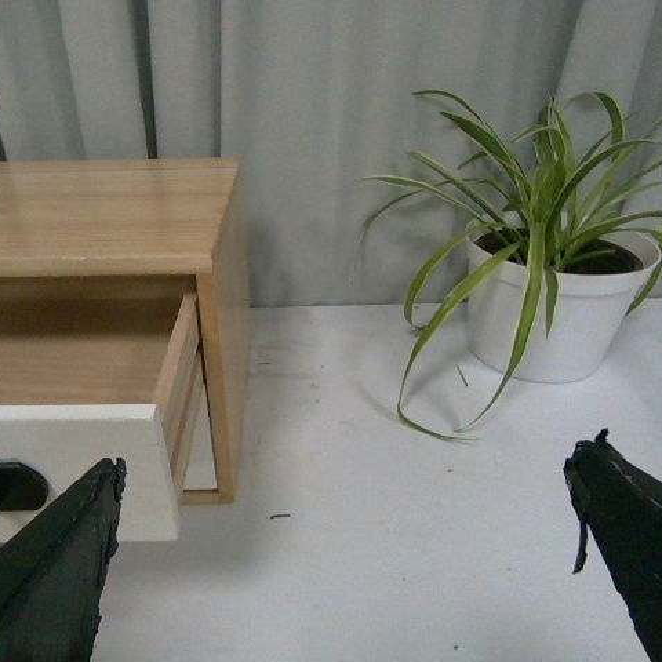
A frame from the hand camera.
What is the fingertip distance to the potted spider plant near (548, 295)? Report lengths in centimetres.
approximately 43.4 centimetres
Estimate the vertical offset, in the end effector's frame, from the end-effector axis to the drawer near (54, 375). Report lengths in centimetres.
down by 13.7 centimetres
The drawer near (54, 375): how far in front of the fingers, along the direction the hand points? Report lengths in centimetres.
approximately 23.0 centimetres
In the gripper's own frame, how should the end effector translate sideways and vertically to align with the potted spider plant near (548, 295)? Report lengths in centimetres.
right by 22.2 centimetres, down by 13.4 centimetres
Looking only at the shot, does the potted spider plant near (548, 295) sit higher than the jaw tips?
yes
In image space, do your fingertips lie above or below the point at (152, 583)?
above
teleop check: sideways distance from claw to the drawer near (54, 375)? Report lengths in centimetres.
left by 15.9 centimetres
